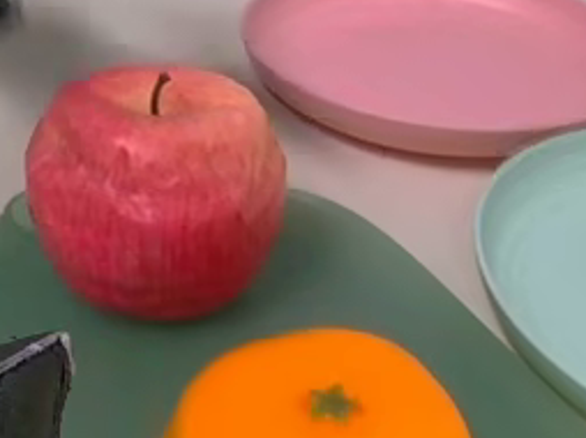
Input: Measured from the camera, what are the coordinates of the apple along x right, y down, z forward? Please use centimetres.
Output: [-3.9, -3.7, 24.7]
